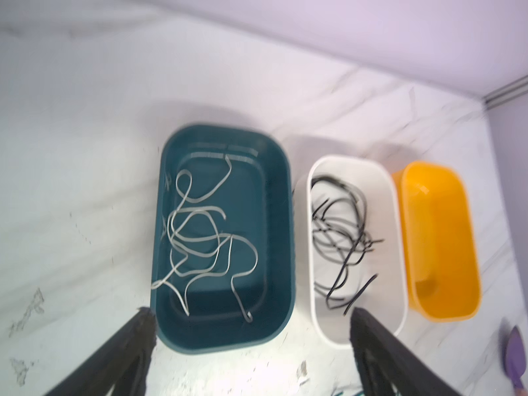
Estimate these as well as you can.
1. If the gripper were to line up with the white bin seen at 383,297, would it shift left or right? Answer in a sentence.
Pretty sure it's right.
2. How far is the teal bin seen at 253,197 from where the picture was taken? Give it in inches. Roughly is fine. Answer in a sentence.
It's roughly 14 inches from the lens.
3. Moving forward 3.9 inches along where it's aimed, does the hand stay short of the white bin seen at 383,297? Return a boolean.
True
